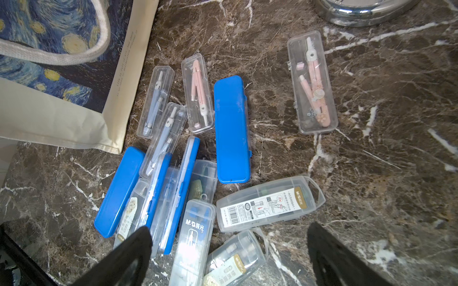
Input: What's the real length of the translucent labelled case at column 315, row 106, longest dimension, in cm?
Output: 14.2 cm
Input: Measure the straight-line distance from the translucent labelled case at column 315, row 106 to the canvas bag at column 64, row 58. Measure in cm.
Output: 31.5 cm
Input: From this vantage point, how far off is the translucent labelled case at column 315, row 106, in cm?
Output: 21.2 cm
